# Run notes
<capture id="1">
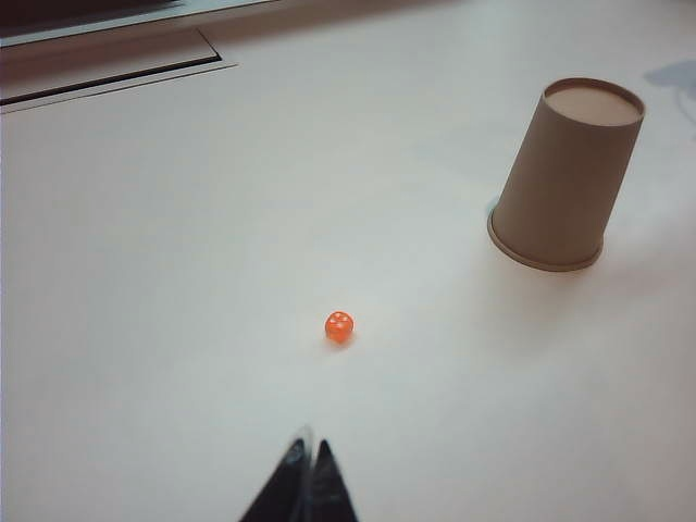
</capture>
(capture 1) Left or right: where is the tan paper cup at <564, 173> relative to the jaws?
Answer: right
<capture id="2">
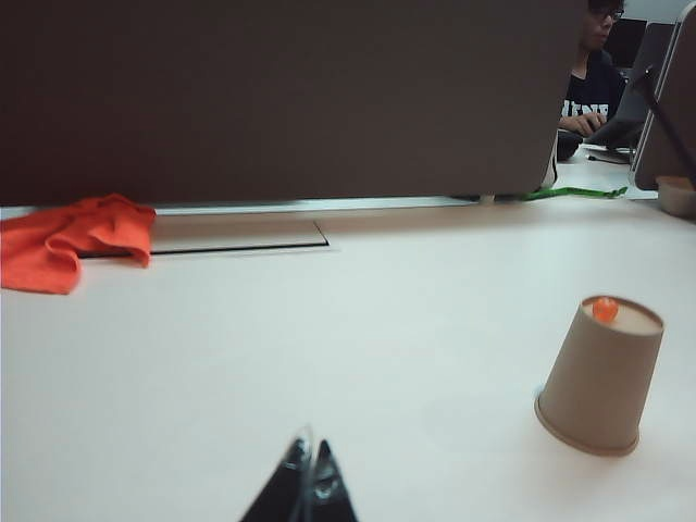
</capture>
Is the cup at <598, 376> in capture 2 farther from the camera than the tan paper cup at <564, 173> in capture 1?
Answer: yes
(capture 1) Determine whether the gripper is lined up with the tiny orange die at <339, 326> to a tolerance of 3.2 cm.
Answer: no
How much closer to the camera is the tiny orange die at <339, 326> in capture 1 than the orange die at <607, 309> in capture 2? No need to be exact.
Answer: 8 cm
